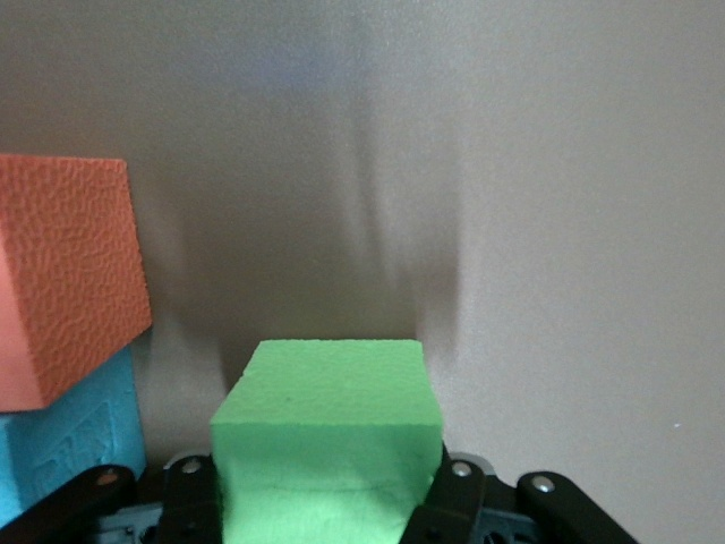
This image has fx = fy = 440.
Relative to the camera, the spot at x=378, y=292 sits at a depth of 6.4 in.
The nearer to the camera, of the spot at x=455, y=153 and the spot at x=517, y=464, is the spot at x=455, y=153.
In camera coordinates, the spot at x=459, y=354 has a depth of 6.7 in.
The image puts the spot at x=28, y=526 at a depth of 3.6 in.
